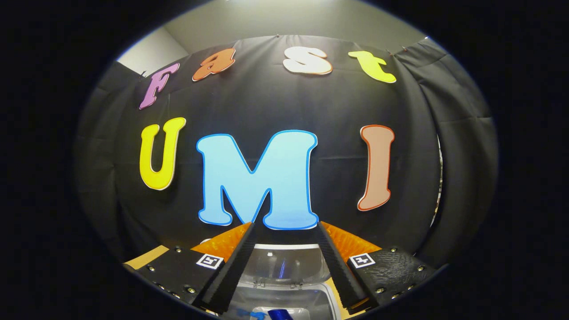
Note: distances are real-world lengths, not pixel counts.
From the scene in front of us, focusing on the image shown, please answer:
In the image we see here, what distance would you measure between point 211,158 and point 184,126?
184 millimetres

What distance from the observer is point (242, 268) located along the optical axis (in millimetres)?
80

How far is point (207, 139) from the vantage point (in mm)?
351

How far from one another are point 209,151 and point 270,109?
21.7cm

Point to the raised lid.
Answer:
[284,266]

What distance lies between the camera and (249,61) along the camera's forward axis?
1.279 feet

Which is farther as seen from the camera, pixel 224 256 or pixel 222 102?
pixel 222 102

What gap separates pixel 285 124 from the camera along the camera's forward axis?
0.36 metres

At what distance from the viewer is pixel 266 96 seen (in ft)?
1.21

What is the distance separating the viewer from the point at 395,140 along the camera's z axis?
364 mm

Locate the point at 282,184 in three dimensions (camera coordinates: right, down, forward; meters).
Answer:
(-0.009, 0.055, 0.337)

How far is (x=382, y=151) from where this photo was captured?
35.9cm

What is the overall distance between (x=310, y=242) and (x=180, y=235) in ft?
1.61

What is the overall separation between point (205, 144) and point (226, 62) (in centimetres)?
40.7

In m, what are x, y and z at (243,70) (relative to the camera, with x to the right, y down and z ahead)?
(-0.150, -0.382, 0.385)

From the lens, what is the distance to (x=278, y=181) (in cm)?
33.7
